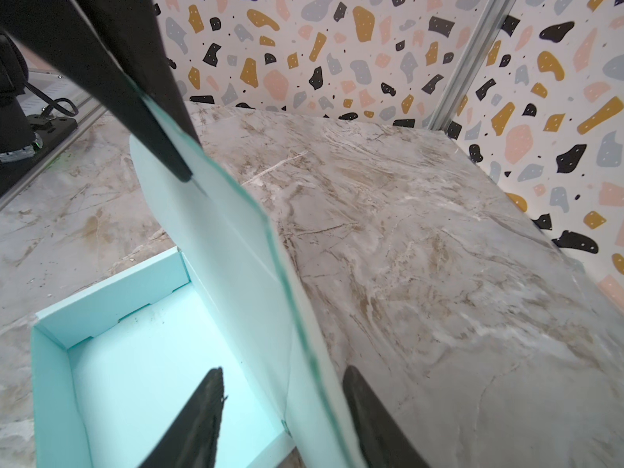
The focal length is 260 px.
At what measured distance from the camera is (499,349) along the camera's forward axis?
0.273 meters

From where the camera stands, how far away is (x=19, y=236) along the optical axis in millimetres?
235

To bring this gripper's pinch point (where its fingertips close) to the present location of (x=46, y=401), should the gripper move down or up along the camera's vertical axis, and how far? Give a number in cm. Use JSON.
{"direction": "down", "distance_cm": 4.3}

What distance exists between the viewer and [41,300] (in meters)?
0.201

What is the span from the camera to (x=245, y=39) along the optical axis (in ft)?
1.732

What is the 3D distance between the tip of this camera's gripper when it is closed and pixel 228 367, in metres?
0.123

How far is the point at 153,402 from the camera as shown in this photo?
17.5 centimetres

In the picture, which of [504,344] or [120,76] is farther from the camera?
[504,344]

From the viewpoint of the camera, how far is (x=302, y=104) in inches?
24.68

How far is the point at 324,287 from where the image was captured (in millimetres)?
276

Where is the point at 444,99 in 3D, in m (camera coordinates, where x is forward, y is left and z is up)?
(0.650, -0.305, 0.295)

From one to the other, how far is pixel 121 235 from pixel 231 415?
20.7 cm

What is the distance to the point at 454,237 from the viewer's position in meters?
0.380

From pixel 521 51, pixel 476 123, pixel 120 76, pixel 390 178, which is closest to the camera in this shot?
pixel 120 76

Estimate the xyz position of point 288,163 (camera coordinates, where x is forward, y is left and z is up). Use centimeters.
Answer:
(42.5, 4.1, 10.7)

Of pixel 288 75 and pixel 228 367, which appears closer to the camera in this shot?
pixel 228 367

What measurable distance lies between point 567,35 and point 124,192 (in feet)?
2.258

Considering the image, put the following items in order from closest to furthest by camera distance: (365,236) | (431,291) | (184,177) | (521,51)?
1. (184,177)
2. (431,291)
3. (365,236)
4. (521,51)

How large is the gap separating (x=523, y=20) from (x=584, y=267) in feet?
1.366

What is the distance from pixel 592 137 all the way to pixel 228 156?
1.730 feet

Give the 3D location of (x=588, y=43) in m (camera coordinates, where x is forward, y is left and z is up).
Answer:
(0.428, -0.397, 0.260)

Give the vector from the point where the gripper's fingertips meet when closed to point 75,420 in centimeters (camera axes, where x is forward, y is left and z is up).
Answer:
(6.0, 14.0, -6.3)

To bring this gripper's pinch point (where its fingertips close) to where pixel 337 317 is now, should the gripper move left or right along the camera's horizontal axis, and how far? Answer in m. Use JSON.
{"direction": "right", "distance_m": 0.034}

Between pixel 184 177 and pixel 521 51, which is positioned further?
pixel 521 51

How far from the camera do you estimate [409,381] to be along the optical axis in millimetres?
231

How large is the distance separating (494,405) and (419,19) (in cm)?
62.7

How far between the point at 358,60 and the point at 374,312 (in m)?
0.533
